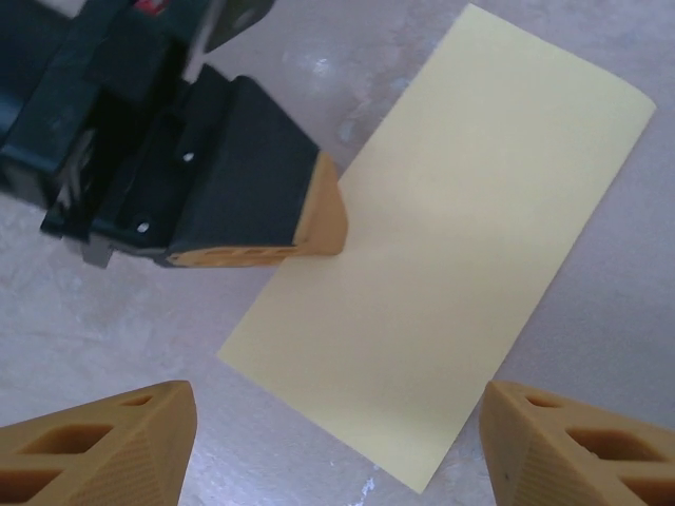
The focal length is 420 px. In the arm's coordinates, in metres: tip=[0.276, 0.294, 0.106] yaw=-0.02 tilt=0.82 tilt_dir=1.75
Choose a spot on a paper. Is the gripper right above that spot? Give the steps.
Paper: at (477, 185)
Where the gripper would land: (383, 397)
Offset right in the image ≈ 0.047 m
Offset up in the image ≈ 0.096 m
Image right, in the arm's axes = (cos(yaw), sin(yaw)) = (cos(-0.02), sin(-0.02)) = (1.000, -0.020)
Image up, in the arm's axes = (-sin(yaw), cos(yaw)) = (0.020, 1.000)
Move = offset right · image right + offset up · image up = 0.047 · (1.000, -0.020) + 0.096 · (0.020, 1.000) = (0.049, 0.095) m
New position = tip + move = (0.276, 0.294) + (0.049, 0.095) = (0.325, 0.389) m
Distance to move = √(0.049² + 0.095²) = 0.107 m
Lined up (within 0.02 m)? 0.107 ≥ 0.02, so no
